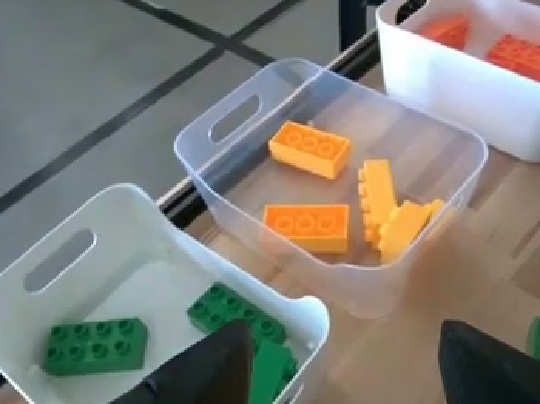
[request] What forward distance along the gripper's pointing direction separates the fingertips from the green bin at [105, 310] in centimetres? Roughly is fine. Answer in a sentence.
[reply] That'd be 25 cm.
[request] Side offset from my fingertips to the green bin at [105, 310] in centimetres? Roughly is fine. Answer in a sentence.
[reply] It comes to 17 cm to the left.
